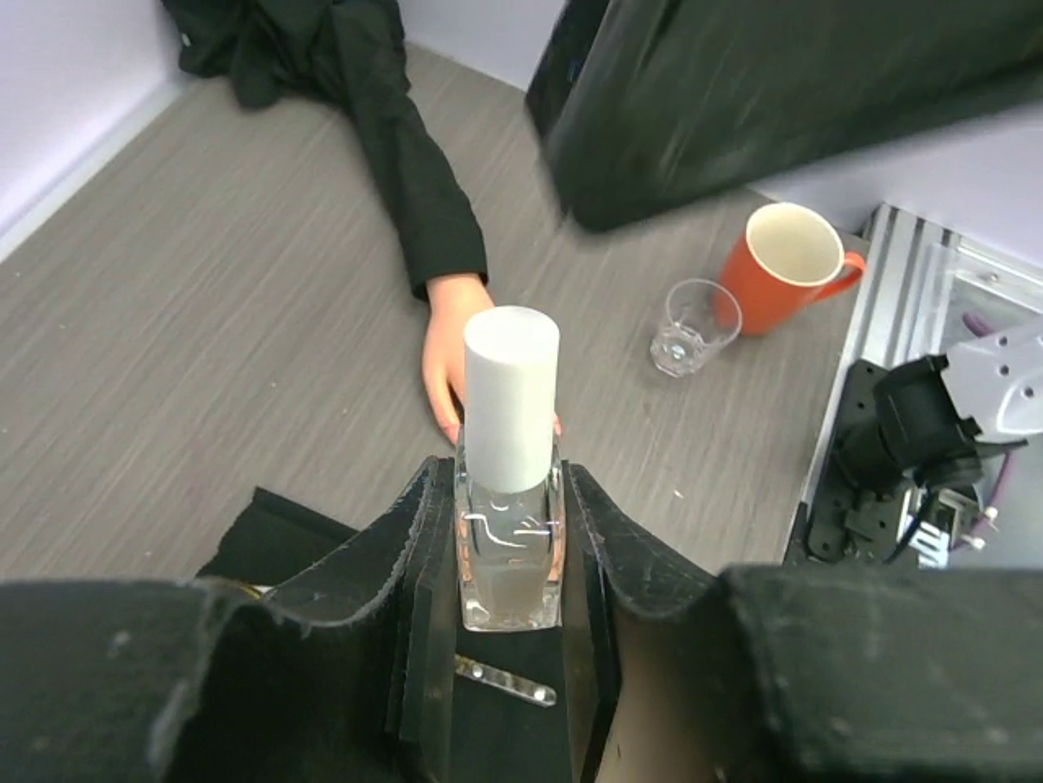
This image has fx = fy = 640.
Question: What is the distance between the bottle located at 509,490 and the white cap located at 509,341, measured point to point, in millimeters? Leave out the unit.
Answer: 28

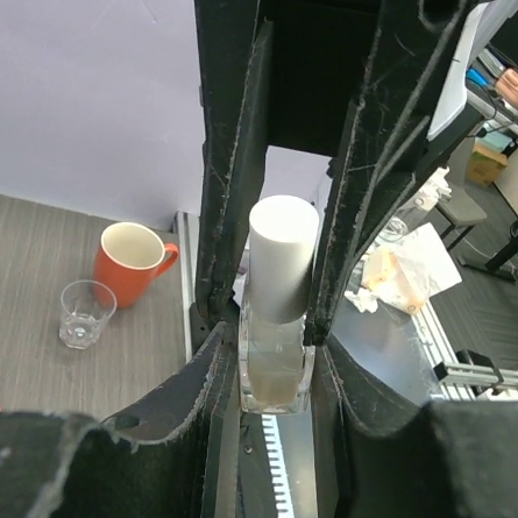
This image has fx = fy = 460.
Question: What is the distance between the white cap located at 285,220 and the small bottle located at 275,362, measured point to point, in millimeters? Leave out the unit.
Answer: 43

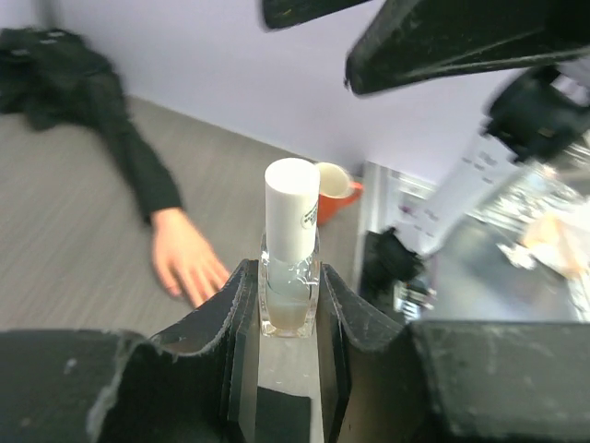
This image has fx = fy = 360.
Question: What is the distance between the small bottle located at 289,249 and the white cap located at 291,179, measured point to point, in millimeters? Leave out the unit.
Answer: 23

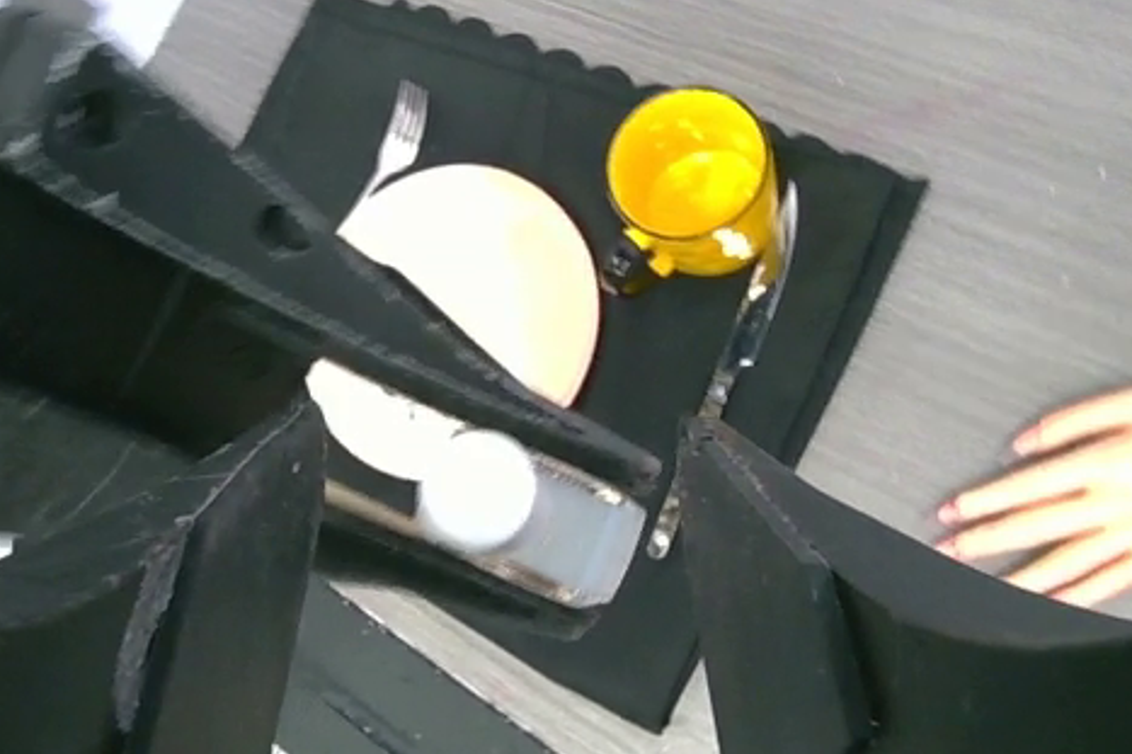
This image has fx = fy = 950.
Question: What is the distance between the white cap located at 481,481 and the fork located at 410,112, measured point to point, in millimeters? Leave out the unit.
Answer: 552

